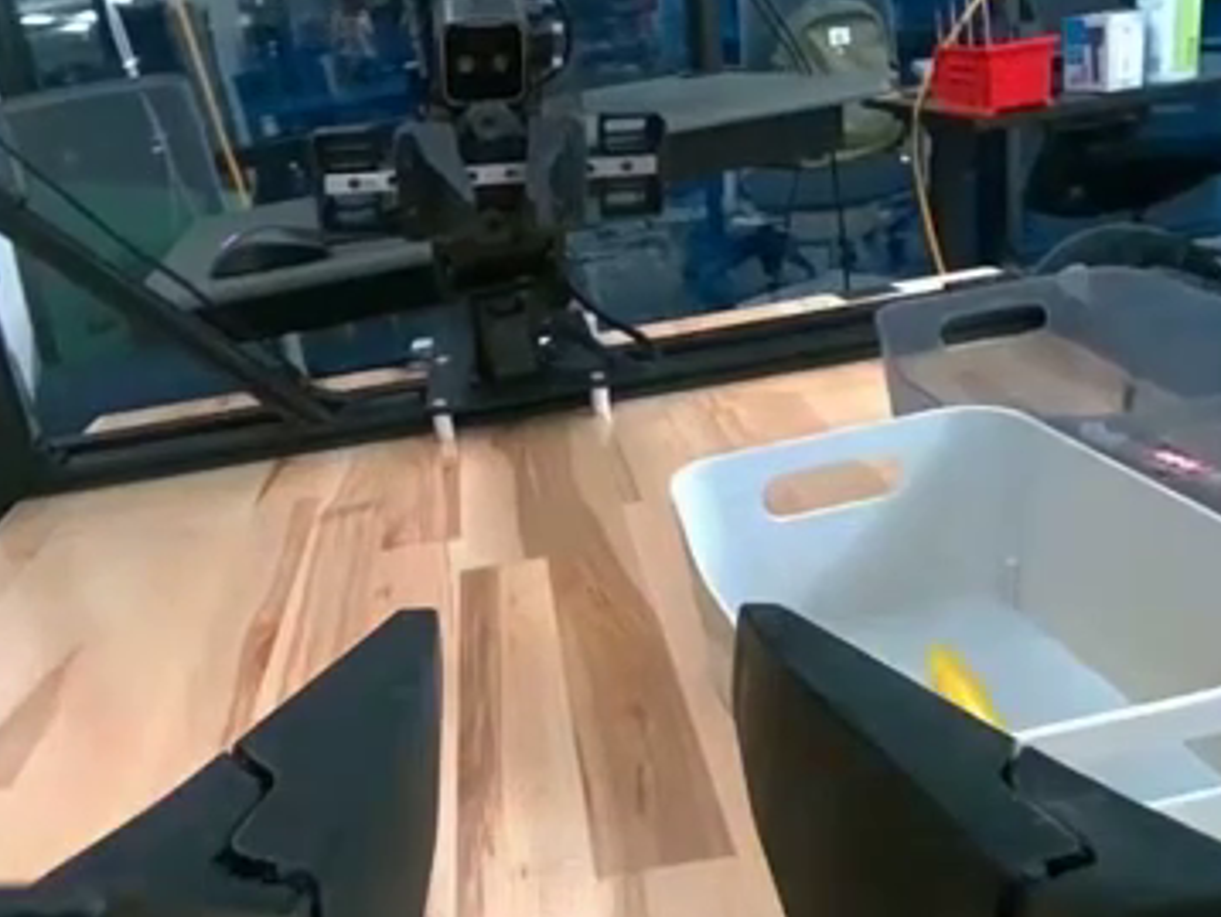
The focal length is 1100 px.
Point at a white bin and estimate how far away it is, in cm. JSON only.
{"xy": [1168, 645], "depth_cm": 34.4}
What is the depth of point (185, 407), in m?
0.86
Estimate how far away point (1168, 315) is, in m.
0.54
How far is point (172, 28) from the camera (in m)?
3.18
